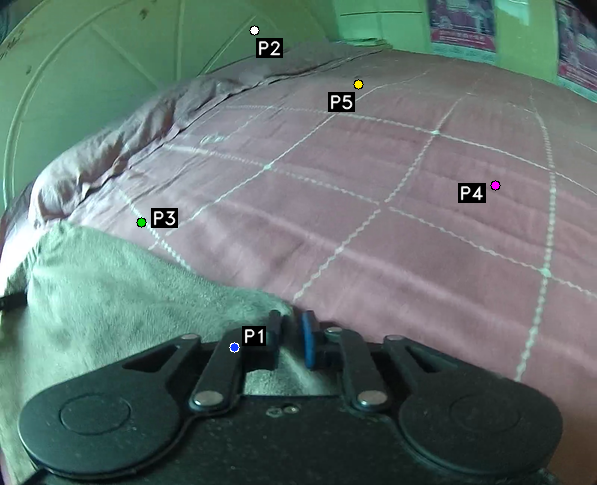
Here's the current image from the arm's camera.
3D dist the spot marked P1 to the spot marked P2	134.3 cm.
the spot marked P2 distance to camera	93.6 cm.
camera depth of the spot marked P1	8.3 cm.
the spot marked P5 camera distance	41.8 cm.
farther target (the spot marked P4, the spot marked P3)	The spot marked P3.
